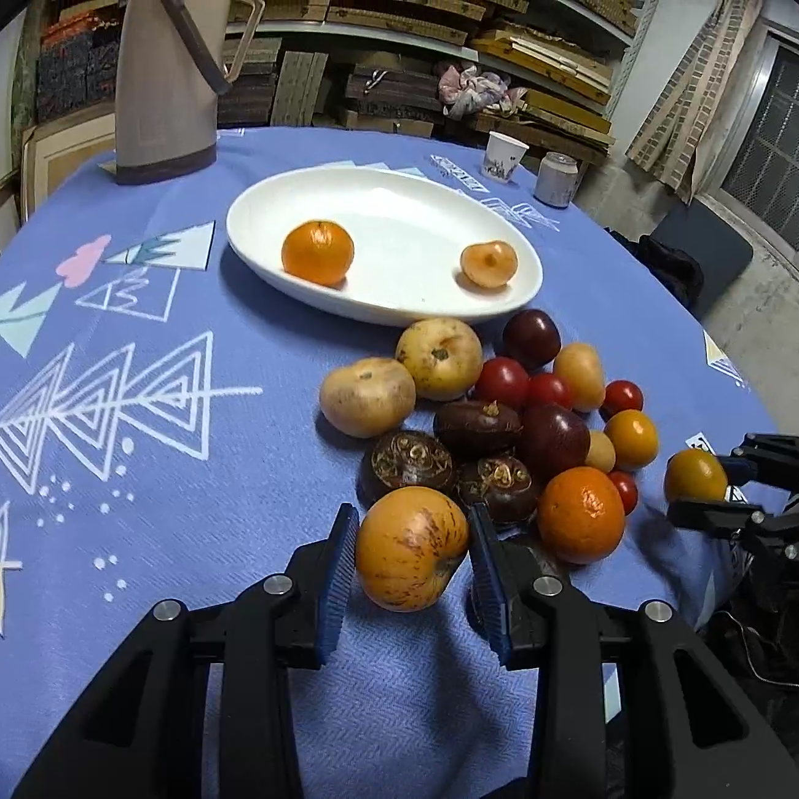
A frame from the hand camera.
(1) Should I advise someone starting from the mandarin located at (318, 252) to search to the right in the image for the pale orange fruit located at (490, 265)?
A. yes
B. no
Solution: A
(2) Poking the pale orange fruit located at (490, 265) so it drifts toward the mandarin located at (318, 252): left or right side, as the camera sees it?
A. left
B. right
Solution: B
